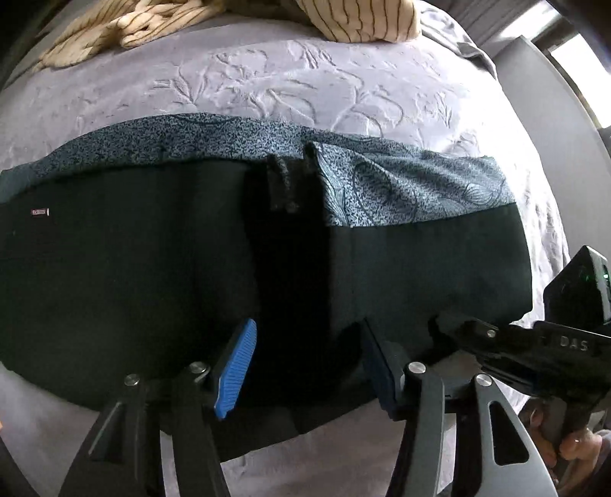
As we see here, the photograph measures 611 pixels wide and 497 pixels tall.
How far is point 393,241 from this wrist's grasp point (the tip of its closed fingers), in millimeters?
71

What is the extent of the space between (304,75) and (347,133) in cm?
8.1

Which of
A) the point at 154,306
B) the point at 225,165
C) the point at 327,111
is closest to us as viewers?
the point at 154,306

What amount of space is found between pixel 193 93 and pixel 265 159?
0.343ft

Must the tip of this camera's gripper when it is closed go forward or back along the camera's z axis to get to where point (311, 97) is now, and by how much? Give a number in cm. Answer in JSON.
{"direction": "forward", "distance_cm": 3.7}

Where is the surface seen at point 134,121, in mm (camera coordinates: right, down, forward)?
(-120, -97, 110)

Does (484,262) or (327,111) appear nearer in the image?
(484,262)

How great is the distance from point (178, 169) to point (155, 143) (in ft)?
0.091

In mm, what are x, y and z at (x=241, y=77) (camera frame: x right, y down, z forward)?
(-59, -163, 157)

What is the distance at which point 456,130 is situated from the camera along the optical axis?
0.231m

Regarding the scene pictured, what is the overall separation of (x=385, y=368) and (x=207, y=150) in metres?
0.154

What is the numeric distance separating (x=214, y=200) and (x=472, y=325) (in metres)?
0.165

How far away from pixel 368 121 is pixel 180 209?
0.168m

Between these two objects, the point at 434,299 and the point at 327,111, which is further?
the point at 327,111

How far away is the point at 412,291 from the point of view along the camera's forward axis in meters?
0.131

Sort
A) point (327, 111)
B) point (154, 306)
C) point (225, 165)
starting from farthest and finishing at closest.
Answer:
point (327, 111) > point (225, 165) > point (154, 306)

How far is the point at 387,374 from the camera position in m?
0.074

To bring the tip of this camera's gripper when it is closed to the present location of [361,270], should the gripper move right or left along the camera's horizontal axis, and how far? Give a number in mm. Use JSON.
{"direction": "right", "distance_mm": 30}

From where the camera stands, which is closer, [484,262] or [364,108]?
[484,262]

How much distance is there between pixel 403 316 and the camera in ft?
0.415

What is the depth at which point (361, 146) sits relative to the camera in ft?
0.510

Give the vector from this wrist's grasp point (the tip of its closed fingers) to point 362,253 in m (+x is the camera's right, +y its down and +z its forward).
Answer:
(0.031, -0.039, -0.002)

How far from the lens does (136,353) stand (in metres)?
0.101

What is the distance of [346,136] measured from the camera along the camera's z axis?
15.5 centimetres

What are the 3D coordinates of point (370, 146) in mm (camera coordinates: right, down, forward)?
(47, -84, 157)

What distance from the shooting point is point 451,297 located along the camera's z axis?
130 mm

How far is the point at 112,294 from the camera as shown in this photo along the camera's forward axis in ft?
0.336
